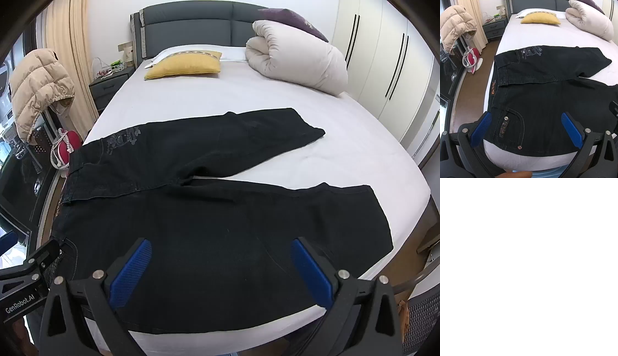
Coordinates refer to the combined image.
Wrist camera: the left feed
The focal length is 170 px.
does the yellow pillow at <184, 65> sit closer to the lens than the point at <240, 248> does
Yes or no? No.
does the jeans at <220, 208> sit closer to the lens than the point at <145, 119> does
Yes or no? Yes.
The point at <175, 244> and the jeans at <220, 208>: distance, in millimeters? 86 mm.
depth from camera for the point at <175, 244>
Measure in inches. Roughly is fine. 8 in.
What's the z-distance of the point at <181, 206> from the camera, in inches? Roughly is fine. 10 in.
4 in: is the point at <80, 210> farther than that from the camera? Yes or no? Yes.
